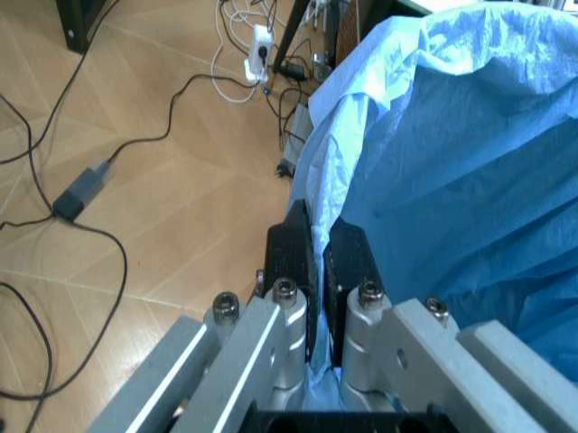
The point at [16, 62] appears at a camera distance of 37.7 in.
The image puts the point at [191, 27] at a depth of 50.9 in.
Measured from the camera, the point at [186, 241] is 36.0 in away.
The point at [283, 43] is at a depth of 43.8 in.
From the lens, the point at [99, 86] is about 40.4 in away.
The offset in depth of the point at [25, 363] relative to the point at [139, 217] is -8.5 in.
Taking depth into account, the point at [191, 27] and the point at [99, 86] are 18.0 in apart.
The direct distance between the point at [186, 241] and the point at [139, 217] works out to 5.9 in.
